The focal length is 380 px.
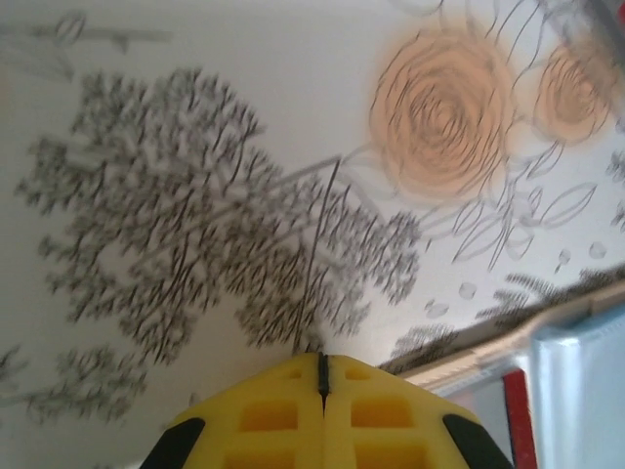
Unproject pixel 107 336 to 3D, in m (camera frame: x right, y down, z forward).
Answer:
(-0.043, 0.021, 0.079)

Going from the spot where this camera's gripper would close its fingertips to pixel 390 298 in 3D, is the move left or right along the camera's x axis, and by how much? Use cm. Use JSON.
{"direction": "right", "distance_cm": 1.7}

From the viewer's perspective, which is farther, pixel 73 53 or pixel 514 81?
pixel 514 81

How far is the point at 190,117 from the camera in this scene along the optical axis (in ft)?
0.245

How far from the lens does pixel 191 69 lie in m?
0.073

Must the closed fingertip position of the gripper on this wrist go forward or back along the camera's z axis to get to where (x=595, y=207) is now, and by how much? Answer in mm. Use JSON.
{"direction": "forward", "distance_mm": 18}

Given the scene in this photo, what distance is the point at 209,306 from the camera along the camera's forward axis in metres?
0.084

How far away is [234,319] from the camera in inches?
3.39

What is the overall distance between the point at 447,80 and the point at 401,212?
3.3cm

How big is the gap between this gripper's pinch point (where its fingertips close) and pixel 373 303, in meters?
0.021

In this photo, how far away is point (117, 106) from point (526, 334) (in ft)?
0.393

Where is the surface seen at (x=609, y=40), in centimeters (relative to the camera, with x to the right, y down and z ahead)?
(7.8, -5.2, 10.1)

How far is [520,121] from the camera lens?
0.098 m

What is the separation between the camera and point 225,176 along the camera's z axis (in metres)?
0.079

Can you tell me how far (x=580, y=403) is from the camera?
12.1 centimetres

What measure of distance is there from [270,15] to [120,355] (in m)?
0.077

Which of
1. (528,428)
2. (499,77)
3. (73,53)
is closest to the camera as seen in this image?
(73,53)

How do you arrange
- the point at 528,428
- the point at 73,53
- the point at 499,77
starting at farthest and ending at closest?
the point at 528,428, the point at 499,77, the point at 73,53

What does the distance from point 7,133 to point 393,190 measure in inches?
3.04

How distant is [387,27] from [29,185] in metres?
0.078

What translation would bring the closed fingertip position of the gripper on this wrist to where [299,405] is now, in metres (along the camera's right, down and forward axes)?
(-0.005, -0.003, -0.025)

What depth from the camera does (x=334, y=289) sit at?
9.2 cm

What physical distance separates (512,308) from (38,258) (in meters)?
0.118

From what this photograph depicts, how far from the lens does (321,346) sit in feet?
0.309

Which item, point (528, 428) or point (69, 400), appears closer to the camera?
point (69, 400)

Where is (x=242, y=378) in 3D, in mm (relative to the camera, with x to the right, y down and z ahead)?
(-17, 34, 90)
